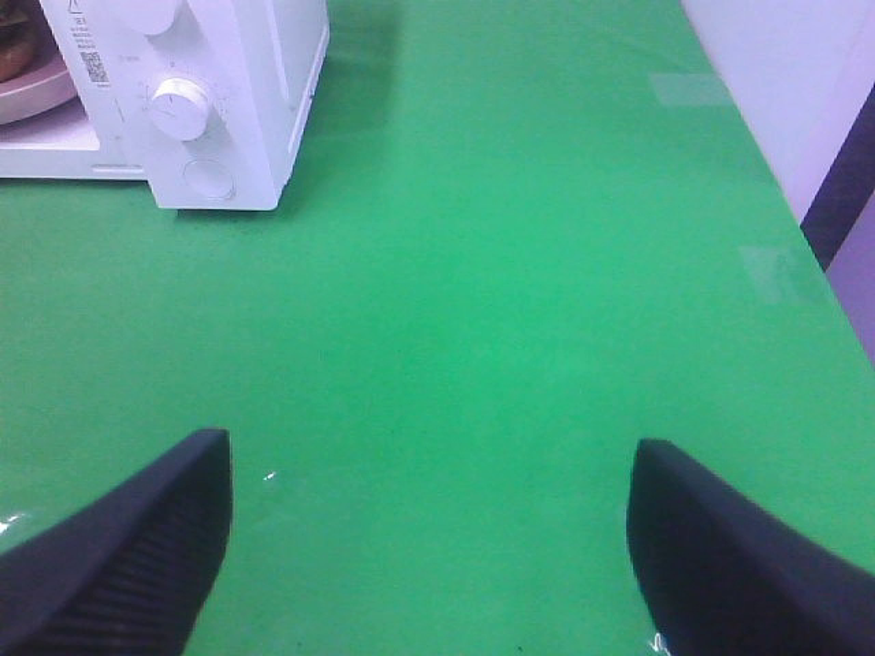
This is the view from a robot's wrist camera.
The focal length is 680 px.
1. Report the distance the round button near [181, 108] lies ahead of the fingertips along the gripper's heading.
around 0.366 metres
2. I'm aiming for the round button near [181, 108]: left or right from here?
left
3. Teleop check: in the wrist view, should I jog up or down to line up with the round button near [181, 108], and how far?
up: 0.030 metres
